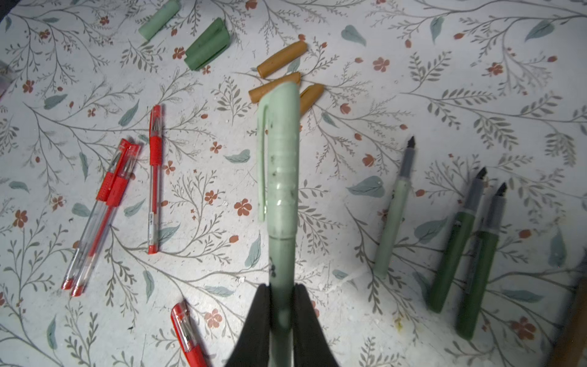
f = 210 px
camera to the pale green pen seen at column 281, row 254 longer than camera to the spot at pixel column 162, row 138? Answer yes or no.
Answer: no
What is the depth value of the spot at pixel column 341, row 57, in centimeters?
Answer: about 22.6 cm
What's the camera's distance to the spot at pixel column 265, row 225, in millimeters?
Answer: about 198 mm
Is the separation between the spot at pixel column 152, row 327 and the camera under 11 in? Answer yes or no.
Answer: yes
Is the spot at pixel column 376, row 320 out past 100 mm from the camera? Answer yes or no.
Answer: yes
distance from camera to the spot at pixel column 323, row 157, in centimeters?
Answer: about 20.6 cm
